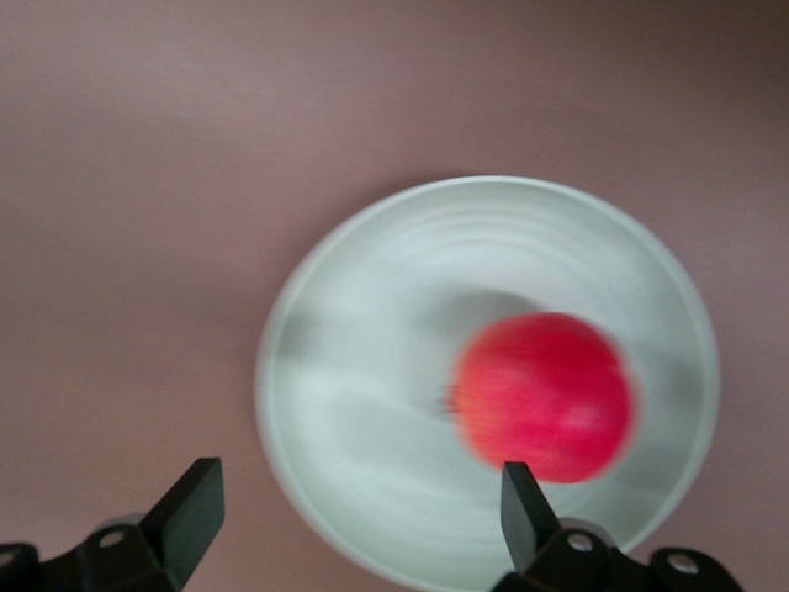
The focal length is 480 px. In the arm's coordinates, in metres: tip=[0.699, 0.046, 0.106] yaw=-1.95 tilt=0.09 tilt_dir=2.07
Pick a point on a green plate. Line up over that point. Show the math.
Green plate: pixel (358, 369)
Where the gripper would land: (386, 374)
Gap right in the picture ≈ -0.015 m
Gap up in the picture ≈ 0.003 m
Picture right, in the arm's axes = (cos(yaw), sin(yaw)) = (cos(-1.95), sin(-1.95)) = (-0.370, -0.929)
Picture up, in the arm's axes = (-sin(yaw), cos(yaw)) = (0.929, -0.370)
Move = gap right × picture right + gap up × picture up = -0.015 × (-0.370, -0.929) + 0.003 × (0.929, -0.370) = (0.008, 0.013) m
New position = tip + move = (0.699, 0.046) + (0.008, 0.013) = (0.707, 0.059) m
Length of the move = √(0.008² + 0.013²) = 0.015 m
Lined up before the move (within 0.02 m)? 0.015 < 0.02, so yes
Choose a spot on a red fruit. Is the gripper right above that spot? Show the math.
Red fruit: pixel (545, 395)
Where the gripper would land: (386, 374)
Gap right in the picture ≈ 0.070 m
Gap up in the picture ≈ 0.013 m (measured in the arm's xy plane; from this camera angle, the point appears below the landing spot)
Picture right, in the arm's axes = (cos(yaw), sin(yaw)) = (cos(-1.95), sin(-1.95)) = (-0.370, -0.929)
Picture up, in the arm's axes = (-sin(yaw), cos(yaw)) = (0.929, -0.370)
Move = gap right × picture right + gap up × picture up = 0.070 × (-0.370, -0.929) + 0.013 × (0.929, -0.370) = (-0.014, -0.070) m
New position = tip + move = (0.699, 0.046) + (-0.014, -0.070) = (0.685, -0.024) m
Length of the move = √((-0.014)² + (-0.070)²) = 0.071 m
Lined up (within 0.02 m)? 0.071 ≥ 0.02, so no
